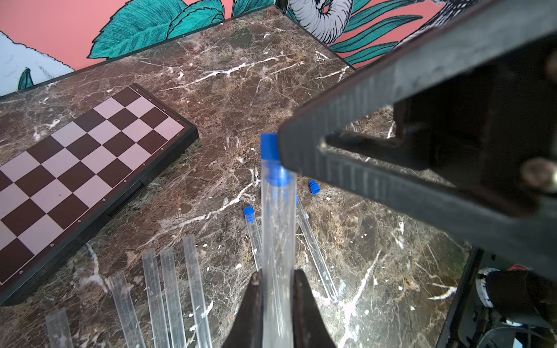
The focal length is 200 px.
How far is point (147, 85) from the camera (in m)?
0.38
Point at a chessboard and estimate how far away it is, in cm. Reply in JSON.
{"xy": [66, 184], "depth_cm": 25.6}
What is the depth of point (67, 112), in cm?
33.2
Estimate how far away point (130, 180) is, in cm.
27.2
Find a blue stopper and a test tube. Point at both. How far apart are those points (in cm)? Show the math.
Blue stopper: at (312, 189), depth: about 33.5 cm
Test tube: at (277, 179), depth: about 7.8 cm
Gap in the image plane: about 7.1 cm
Depth gap = 33.5 - 7.8 = 25.7 cm
Total distance = sqrt(gap in the image plane^2 + depth gap^2) = sqrt(7.1^2 + 25.7^2) = 26.7 cm
